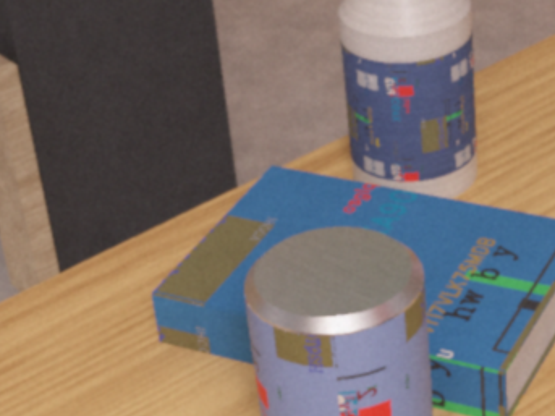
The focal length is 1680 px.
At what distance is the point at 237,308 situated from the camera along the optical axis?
2.488 ft

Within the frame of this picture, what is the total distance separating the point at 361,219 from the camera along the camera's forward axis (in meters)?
0.810

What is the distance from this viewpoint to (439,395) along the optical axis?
2.374 feet

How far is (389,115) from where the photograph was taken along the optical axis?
33.15 inches

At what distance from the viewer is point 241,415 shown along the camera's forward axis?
73.9 cm

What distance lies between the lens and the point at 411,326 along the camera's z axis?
600 millimetres

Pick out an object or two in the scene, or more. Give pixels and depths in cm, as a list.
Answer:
- bottle (408, 67): 82.5 cm
- can (345, 395): 60.0 cm
- book (463, 250): 77.9 cm

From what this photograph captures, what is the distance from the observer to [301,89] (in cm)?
272.4
